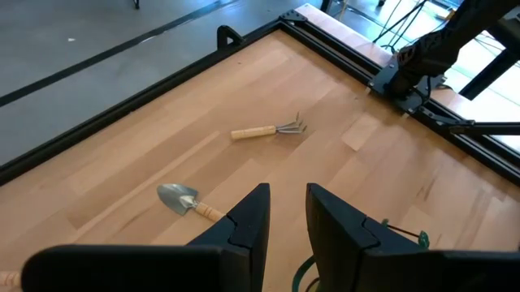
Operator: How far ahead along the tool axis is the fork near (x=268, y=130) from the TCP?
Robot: 42.4 cm.
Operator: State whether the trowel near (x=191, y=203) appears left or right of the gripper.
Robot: Left.
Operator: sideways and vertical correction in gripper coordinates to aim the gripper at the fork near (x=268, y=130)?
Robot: 0.1 cm to the right / 9.5 cm down.
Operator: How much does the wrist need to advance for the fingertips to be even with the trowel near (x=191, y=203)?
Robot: 29.2 cm.
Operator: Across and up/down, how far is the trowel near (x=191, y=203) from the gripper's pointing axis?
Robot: 13.2 cm to the left / 18.6 cm down.
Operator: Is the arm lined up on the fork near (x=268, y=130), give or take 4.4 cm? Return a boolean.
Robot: False
